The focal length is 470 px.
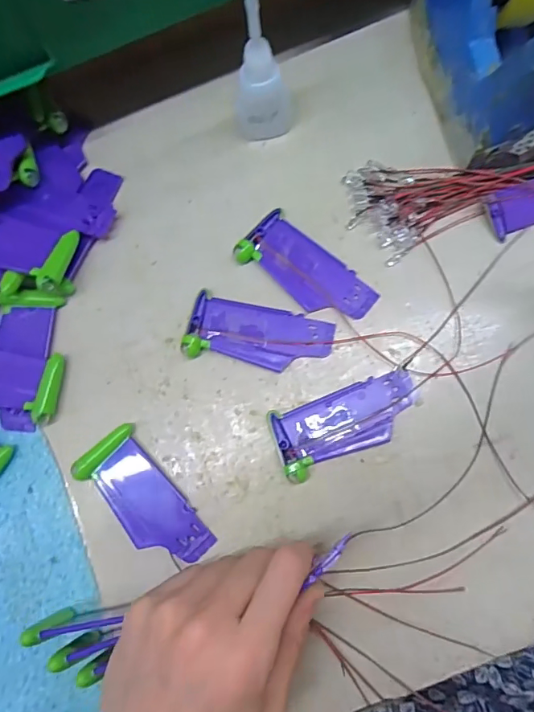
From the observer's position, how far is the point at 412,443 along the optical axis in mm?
279

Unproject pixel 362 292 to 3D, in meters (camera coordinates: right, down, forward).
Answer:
(0.060, -0.040, 0.295)

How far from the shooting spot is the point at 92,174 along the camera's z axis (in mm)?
323

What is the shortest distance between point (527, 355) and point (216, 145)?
0.804 feet

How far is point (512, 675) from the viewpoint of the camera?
1.158ft

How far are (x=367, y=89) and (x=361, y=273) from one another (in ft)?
0.454

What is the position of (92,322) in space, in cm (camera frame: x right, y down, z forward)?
(-11.5, -2.2, 30.7)

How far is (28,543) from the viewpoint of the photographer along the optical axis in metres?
0.280

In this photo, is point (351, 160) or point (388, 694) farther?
point (351, 160)

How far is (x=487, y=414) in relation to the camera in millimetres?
278

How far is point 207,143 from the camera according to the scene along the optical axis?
0.323m

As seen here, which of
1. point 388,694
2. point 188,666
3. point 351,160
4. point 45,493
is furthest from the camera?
point 351,160

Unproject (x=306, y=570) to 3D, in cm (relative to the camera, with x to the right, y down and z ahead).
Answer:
(1.8, 9.9, 21.5)

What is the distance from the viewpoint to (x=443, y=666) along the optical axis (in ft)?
0.829

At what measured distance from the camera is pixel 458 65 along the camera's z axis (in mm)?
281

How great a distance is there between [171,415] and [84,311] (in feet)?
0.302

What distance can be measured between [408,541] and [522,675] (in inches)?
7.55

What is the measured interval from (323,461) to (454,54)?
0.852ft

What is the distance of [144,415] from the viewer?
29.2 cm

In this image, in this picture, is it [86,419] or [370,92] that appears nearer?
[86,419]

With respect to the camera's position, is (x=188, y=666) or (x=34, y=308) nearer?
(x=188, y=666)

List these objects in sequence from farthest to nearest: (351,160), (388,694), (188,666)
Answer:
(351,160)
(388,694)
(188,666)

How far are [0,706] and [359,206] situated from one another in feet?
1.190
